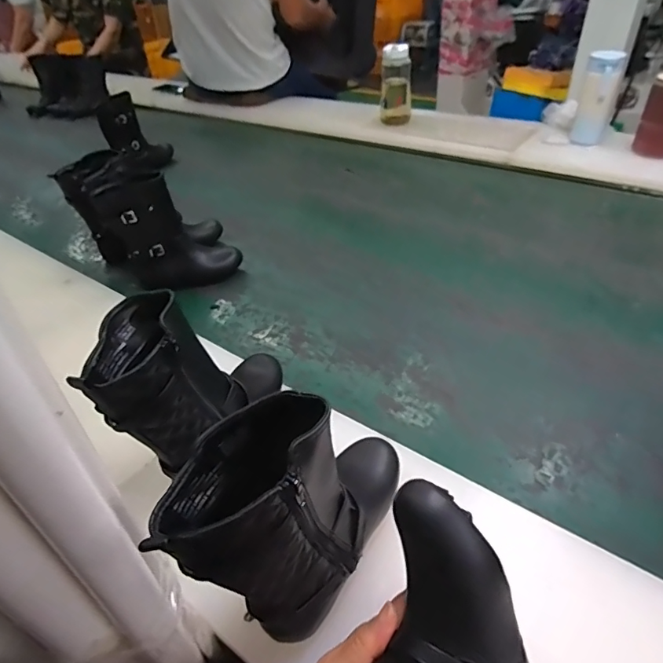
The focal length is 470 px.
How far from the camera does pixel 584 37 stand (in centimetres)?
113.7

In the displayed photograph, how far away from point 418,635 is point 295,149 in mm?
1271

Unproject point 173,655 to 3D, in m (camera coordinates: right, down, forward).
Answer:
(-0.113, 0.233, 0.339)

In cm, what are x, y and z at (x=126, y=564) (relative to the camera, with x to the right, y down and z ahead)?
(-11.5, 13.1, 26.5)

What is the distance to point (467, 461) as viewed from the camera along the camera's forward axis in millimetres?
539

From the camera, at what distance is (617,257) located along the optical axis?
845mm

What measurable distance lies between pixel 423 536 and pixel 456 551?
0.068 ft

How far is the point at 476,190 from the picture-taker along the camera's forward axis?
1.06m

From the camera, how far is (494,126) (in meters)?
1.34

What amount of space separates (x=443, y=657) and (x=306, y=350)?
468 millimetres

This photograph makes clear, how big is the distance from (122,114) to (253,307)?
74.7cm

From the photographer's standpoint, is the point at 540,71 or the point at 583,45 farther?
the point at 540,71

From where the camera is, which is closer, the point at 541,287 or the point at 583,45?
the point at 541,287

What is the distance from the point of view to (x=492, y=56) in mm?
1717

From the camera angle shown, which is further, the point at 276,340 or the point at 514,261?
the point at 514,261

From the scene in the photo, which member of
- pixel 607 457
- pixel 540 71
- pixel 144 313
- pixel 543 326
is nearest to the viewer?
pixel 144 313

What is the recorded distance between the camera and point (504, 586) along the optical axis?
0.28 meters

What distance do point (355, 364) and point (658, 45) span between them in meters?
2.10

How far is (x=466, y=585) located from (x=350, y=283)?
604 millimetres

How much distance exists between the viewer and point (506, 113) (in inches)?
56.18

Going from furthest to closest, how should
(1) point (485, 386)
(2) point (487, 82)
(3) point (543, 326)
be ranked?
(2) point (487, 82), (3) point (543, 326), (1) point (485, 386)

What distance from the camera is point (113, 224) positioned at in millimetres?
745

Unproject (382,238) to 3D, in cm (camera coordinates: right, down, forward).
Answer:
(10.3, -18.9, 95.8)
